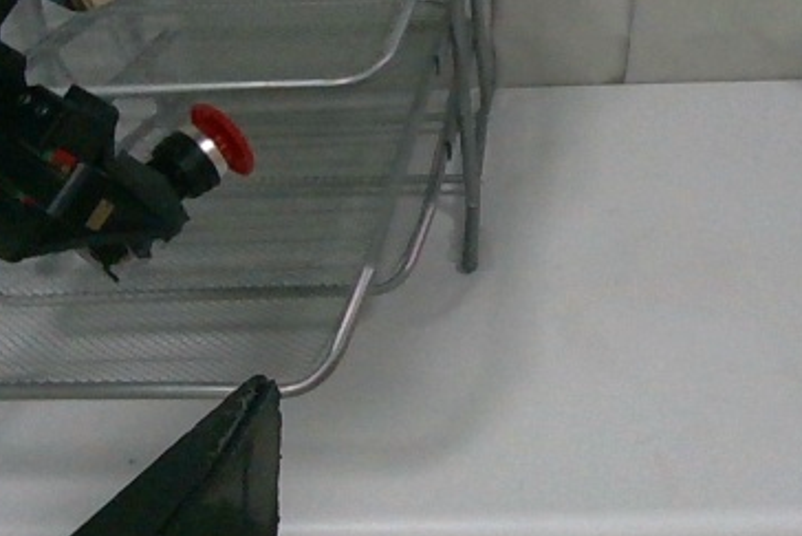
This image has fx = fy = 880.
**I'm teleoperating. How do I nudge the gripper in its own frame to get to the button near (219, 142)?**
left 15.6 cm, down 12.0 cm and forward 29.0 cm

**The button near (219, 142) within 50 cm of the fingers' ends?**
yep

